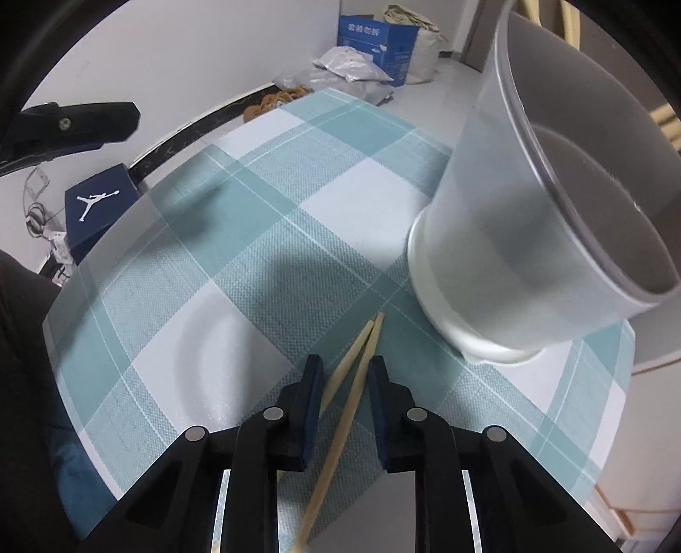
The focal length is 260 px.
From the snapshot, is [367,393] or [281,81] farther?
[281,81]

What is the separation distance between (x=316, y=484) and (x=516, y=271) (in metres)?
0.12

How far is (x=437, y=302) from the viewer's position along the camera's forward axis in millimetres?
122

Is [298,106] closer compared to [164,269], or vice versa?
[164,269]

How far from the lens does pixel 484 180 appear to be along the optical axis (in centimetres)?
6.4

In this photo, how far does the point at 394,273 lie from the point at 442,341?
0.154 feet

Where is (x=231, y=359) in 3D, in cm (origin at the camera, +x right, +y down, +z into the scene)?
(-6.0, 3.3, 12.3)

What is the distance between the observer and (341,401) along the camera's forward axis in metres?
0.12

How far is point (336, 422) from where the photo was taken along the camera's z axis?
0.12 m

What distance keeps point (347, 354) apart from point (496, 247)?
0.09m

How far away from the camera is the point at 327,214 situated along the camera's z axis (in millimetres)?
160

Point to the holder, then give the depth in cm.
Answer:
(532, 238), 5.6 cm

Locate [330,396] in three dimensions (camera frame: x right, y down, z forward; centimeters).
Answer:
(-0.9, 4.9, 12.1)

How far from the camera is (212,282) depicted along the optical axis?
136 mm

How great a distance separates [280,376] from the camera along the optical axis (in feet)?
0.40

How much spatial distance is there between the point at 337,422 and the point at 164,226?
168mm

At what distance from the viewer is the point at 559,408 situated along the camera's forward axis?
12.3 centimetres
